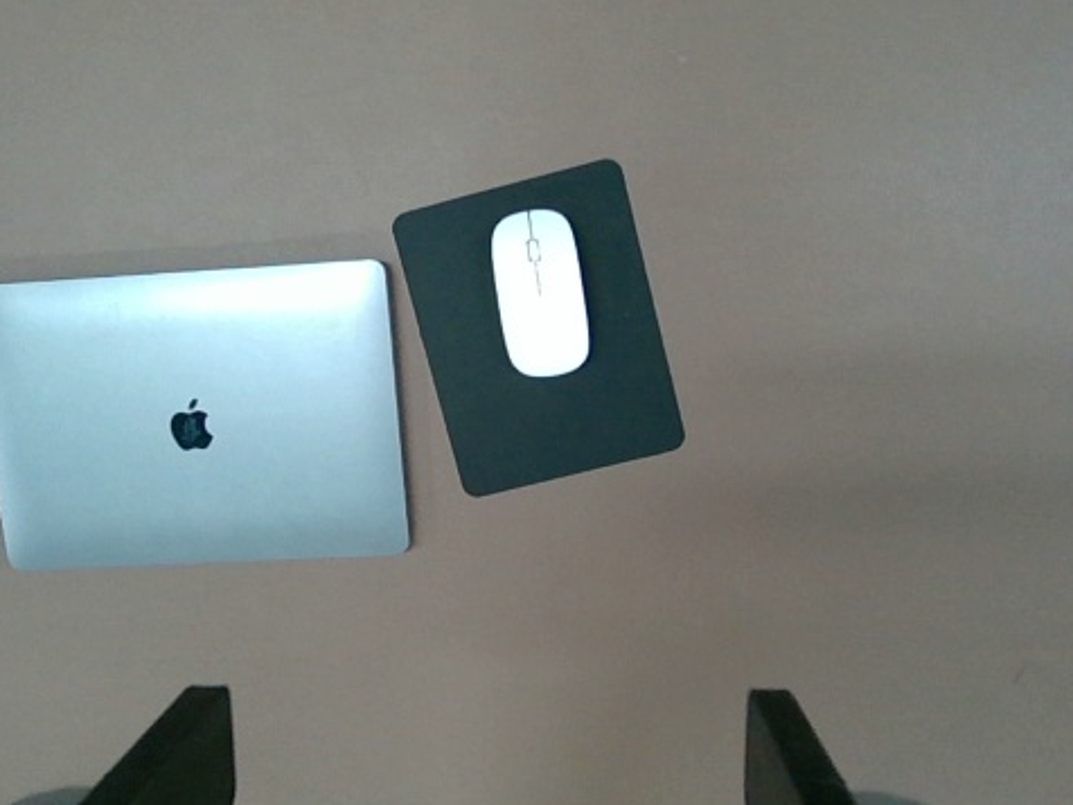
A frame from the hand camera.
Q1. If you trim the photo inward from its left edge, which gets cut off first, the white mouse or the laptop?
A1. the laptop

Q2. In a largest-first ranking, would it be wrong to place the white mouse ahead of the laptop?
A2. yes

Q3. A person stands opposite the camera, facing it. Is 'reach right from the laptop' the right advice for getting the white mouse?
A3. no

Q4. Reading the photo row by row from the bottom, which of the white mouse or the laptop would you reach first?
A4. the laptop

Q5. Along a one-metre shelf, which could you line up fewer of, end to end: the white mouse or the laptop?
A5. the laptop

